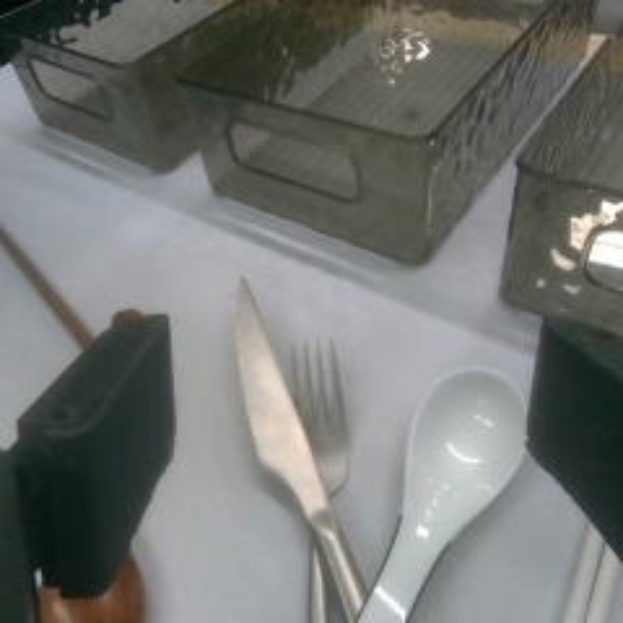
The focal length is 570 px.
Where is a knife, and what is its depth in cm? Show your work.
Location: (284, 450)
Edge pixels: (263, 462), (307, 445)
Apparent size = sqrt((307 - 263)^2 + (462 - 445)^2) = 47 px
True size ≈ 1.8 cm
Distance from the camera = focal length * true size / apparent size = 570 * 1.8 / 47 = 21.8 cm
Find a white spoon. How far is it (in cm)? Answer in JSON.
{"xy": [468, 437], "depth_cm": 21.3}
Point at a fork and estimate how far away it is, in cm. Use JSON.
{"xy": [317, 390], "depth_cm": 25.2}
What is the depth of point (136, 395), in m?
0.08
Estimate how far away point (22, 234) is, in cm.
35.5
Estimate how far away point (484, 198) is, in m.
0.32
